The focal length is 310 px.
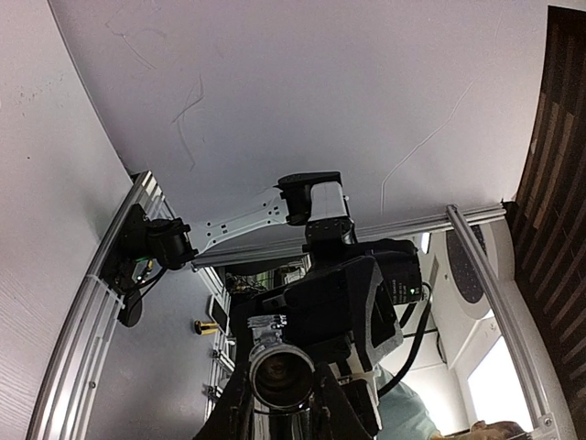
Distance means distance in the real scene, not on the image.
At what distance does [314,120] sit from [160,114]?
1.024 ft

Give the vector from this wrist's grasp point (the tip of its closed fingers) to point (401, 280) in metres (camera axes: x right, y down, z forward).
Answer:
(0.111, 0.012, 0.187)

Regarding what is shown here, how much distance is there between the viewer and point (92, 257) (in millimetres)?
483

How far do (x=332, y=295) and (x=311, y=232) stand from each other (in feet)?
0.53

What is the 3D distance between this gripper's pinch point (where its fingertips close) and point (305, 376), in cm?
1.4

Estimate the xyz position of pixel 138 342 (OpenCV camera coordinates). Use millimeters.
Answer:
(-299, 262, 554)

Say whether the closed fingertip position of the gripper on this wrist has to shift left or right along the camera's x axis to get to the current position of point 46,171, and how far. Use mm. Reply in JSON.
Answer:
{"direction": "left", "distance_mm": 379}

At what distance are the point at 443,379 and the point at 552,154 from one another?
3112 millimetres

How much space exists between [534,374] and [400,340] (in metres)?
0.47

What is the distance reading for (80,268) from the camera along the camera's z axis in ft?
1.45

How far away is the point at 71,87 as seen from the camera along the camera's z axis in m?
0.46

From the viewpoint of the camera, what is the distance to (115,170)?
0.59 m

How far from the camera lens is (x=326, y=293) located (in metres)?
0.21

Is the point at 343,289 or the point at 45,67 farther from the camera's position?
the point at 45,67

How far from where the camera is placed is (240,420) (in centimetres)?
6.1

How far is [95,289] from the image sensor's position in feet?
1.51

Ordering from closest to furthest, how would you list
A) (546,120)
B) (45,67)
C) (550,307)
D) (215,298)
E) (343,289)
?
(343,289), (45,67), (215,298), (546,120), (550,307)

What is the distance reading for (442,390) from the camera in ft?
10.96

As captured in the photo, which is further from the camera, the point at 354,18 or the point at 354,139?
the point at 354,139

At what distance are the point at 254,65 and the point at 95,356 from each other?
57.8cm

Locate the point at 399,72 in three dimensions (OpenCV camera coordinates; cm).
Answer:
(21.6, -26.6, 52.1)

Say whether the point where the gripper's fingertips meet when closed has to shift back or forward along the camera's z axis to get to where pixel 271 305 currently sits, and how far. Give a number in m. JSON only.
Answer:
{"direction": "forward", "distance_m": 0.140}

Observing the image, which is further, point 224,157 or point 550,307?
point 550,307

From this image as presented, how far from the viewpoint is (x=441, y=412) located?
10.326 ft

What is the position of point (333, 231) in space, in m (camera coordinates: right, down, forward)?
(0.057, 0.020, 0.359)

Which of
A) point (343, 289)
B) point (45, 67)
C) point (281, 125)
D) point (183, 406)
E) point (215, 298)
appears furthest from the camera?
point (215, 298)

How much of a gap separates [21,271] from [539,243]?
348.6 centimetres
